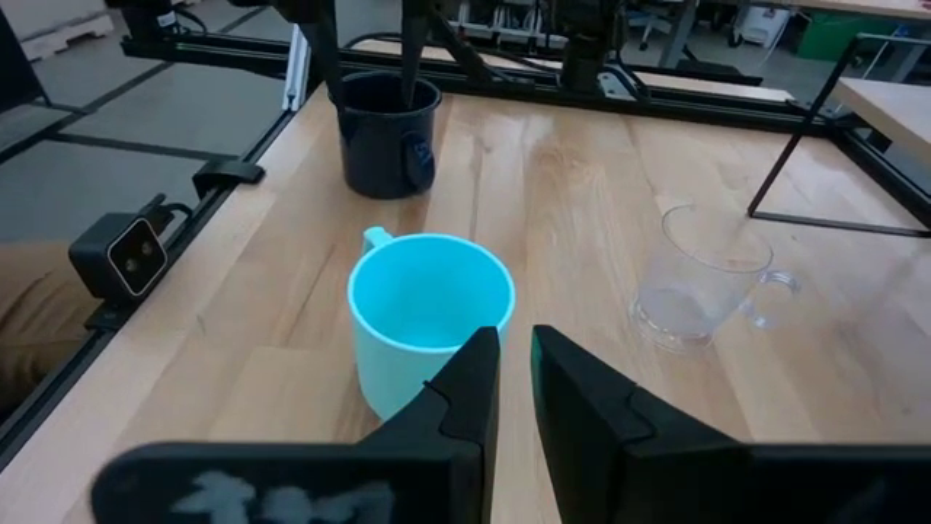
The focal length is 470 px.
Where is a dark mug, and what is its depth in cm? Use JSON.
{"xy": [386, 130], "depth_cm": 39.7}
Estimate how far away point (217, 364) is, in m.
0.298
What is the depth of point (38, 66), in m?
2.459
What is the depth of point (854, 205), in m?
0.527
